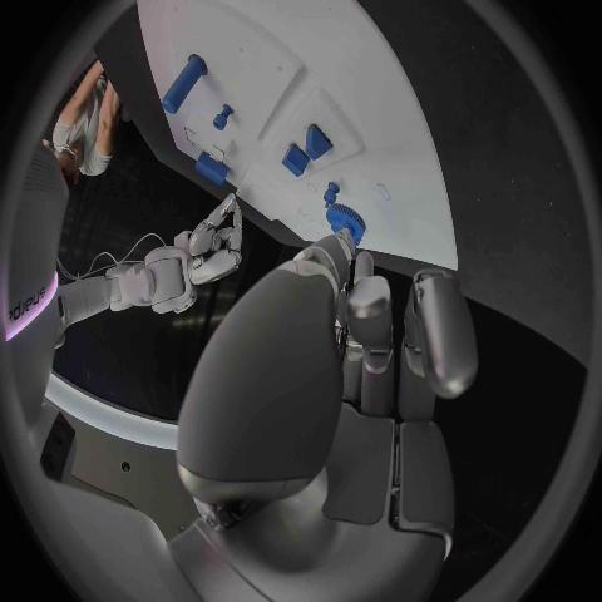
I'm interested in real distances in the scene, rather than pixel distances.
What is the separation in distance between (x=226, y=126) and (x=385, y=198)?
0.206 m

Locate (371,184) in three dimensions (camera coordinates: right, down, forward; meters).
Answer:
(0.070, -0.095, 0.147)

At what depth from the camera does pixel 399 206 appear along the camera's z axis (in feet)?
0.489

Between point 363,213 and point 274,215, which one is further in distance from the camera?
point 274,215

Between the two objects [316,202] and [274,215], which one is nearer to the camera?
[316,202]

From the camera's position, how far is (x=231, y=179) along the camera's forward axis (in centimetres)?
31.9

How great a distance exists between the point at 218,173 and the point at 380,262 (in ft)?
1.155

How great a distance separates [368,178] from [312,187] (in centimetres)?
8.8

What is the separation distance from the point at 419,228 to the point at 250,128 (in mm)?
207

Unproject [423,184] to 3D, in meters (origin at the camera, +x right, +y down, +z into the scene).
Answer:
(0.102, -0.080, 0.109)

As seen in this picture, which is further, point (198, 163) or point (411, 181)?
point (198, 163)

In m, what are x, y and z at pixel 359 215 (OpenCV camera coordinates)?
(0.075, -0.094, 0.208)

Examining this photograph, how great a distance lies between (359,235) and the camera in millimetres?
232

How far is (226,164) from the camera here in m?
0.262

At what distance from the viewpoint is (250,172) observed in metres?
0.244

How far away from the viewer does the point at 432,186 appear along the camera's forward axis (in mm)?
103

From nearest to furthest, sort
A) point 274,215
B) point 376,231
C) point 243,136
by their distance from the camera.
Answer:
point 243,136 < point 376,231 < point 274,215

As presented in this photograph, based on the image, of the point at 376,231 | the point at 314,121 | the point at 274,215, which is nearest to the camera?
the point at 314,121

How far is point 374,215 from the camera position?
18.8cm

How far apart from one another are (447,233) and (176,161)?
660 millimetres

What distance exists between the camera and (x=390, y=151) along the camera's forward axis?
102 mm

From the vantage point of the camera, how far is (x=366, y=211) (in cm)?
19.1

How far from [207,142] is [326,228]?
0.236 m
